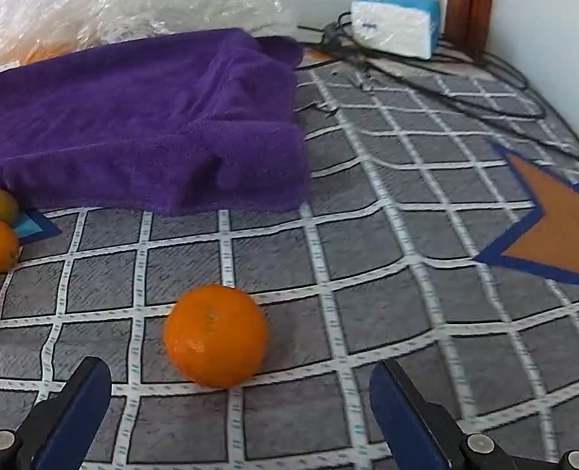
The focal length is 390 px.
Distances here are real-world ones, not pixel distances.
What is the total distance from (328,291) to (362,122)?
0.481ft

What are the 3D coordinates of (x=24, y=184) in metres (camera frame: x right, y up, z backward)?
(-0.163, 0.035, -0.196)

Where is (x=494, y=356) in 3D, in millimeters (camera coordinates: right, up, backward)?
(86, -47, -136)

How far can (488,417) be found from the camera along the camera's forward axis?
0.389 ft

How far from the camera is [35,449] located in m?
0.057

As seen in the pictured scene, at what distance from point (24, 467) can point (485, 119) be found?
352mm

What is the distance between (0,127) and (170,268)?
0.278 m

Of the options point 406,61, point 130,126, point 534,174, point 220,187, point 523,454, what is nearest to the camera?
point 523,454

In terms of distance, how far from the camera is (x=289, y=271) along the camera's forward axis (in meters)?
0.175

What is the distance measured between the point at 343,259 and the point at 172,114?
0.177 metres

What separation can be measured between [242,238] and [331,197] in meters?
0.053

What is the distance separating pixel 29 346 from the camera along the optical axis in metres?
0.144

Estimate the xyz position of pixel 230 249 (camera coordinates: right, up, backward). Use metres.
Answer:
(-0.028, -0.007, -0.185)

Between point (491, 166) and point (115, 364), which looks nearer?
point (115, 364)

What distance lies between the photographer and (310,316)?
159 millimetres

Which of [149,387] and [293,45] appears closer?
[149,387]

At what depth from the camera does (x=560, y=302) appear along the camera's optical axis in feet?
0.515

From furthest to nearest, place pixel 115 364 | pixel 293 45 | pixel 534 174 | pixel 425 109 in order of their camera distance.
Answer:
pixel 293 45 > pixel 425 109 > pixel 534 174 > pixel 115 364

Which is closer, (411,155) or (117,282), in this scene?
(117,282)

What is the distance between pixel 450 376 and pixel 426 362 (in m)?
0.011

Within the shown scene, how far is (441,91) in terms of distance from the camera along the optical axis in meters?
0.320

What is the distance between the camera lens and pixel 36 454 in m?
0.056

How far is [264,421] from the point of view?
126 millimetres
